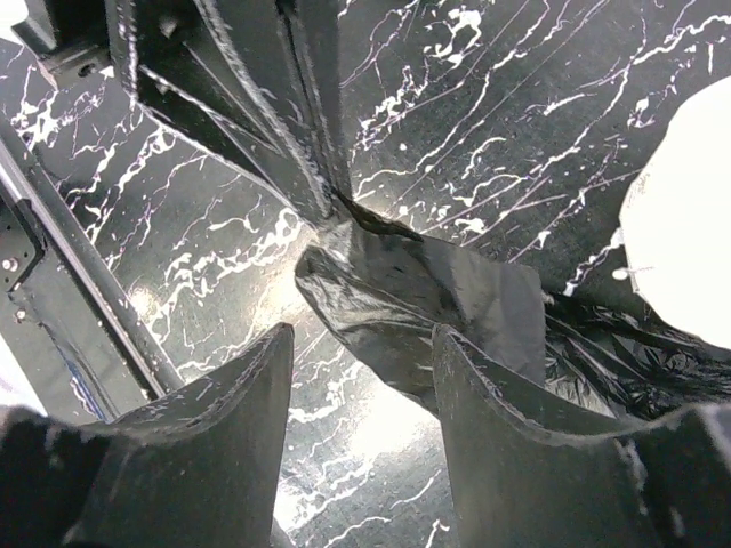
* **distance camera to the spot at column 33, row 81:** 48.0 cm.
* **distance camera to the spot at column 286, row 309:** 37.9 cm.
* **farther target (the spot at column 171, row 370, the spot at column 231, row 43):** The spot at column 171, row 370.
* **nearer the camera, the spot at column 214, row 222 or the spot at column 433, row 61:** The spot at column 433, row 61.
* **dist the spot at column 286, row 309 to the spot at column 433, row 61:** 22.9 cm.
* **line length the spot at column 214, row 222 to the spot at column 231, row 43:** 32.1 cm.
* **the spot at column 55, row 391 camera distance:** 46.5 cm.
